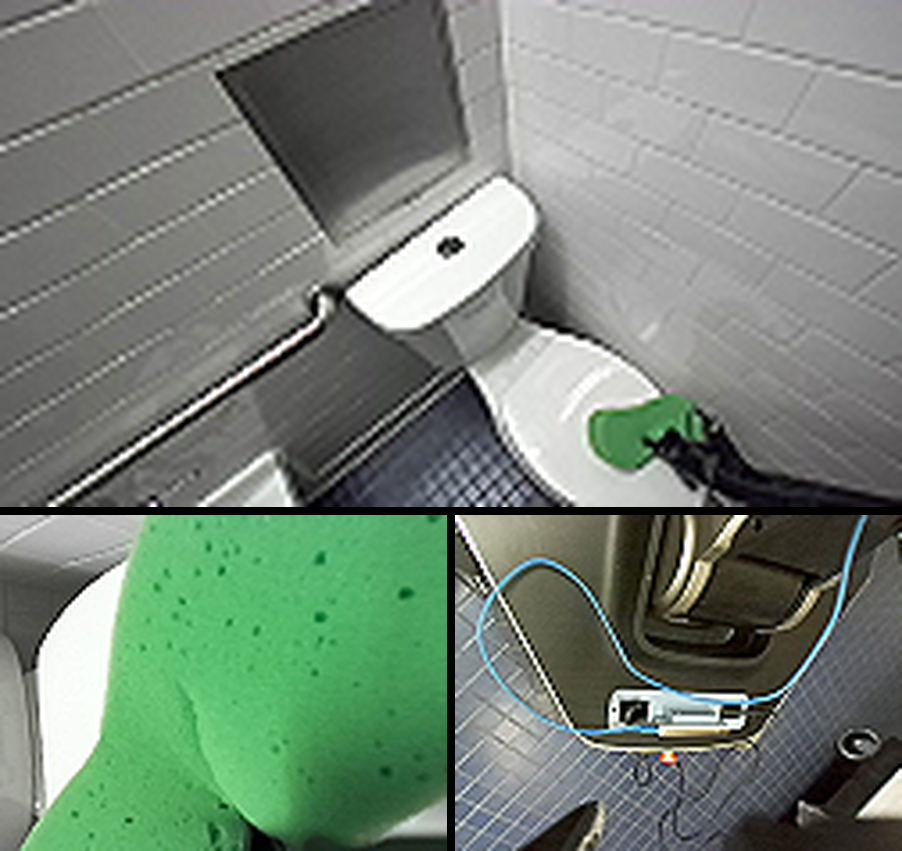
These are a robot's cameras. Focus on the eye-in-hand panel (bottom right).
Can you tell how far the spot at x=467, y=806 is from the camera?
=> 26.0in
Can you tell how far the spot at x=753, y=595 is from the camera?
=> 13.4in
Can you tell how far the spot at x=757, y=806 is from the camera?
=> 47.6in
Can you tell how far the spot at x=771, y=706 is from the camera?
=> 20.6in
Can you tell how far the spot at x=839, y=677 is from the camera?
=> 46.5in
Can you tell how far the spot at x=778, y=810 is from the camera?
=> 50.6in
